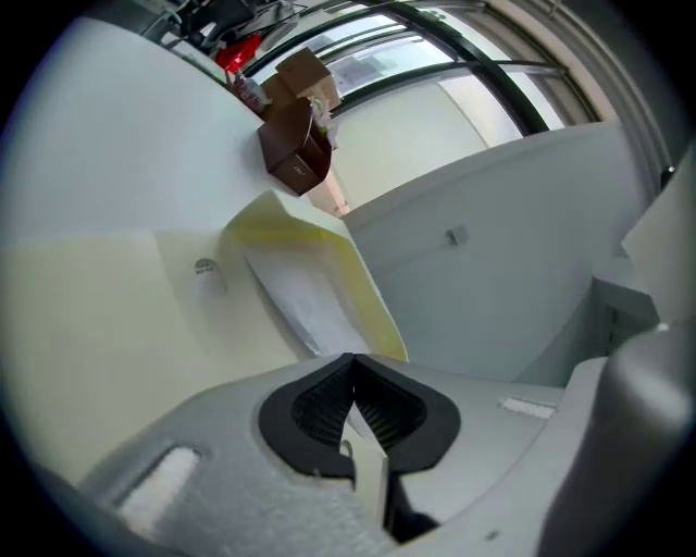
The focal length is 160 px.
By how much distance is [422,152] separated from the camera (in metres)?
0.984

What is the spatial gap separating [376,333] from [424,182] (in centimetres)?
80.9

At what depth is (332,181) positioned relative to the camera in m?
1.172

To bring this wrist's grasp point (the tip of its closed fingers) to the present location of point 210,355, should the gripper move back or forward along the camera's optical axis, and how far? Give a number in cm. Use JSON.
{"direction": "back", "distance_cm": 3.3}

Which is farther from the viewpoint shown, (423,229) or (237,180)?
(423,229)

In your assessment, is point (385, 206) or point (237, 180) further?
point (385, 206)

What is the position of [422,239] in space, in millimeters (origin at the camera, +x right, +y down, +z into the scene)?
(383, -194, 815)

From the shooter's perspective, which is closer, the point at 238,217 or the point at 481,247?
the point at 238,217

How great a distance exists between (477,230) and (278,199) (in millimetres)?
992

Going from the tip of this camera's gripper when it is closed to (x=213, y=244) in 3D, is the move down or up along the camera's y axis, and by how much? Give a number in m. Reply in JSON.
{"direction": "up", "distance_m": 0.079}

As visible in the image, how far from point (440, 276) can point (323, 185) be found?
1062mm

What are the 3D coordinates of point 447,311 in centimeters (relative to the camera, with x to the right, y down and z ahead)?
(55.9, 20.1, 85.1)

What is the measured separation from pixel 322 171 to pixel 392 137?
1164 millimetres

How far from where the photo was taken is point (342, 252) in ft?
0.940

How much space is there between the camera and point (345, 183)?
115.2cm

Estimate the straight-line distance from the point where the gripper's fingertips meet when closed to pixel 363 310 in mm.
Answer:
200

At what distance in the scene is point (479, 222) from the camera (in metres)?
0.728

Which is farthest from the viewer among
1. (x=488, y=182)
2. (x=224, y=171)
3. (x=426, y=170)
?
(x=426, y=170)

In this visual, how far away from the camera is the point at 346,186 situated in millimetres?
1155

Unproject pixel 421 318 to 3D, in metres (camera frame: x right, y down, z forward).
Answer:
(0.413, 0.241, 0.890)

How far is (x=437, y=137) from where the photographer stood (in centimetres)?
93.1

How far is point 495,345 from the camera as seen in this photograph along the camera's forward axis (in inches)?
32.14

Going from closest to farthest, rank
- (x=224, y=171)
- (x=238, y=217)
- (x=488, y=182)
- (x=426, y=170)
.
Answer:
1. (x=238, y=217)
2. (x=224, y=171)
3. (x=488, y=182)
4. (x=426, y=170)

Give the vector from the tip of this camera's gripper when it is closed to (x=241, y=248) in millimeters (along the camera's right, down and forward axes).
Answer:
(-106, -79, 23)

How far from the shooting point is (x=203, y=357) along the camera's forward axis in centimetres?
7.2

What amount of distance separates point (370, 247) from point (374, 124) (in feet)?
3.456

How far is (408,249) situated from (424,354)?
2.156 feet
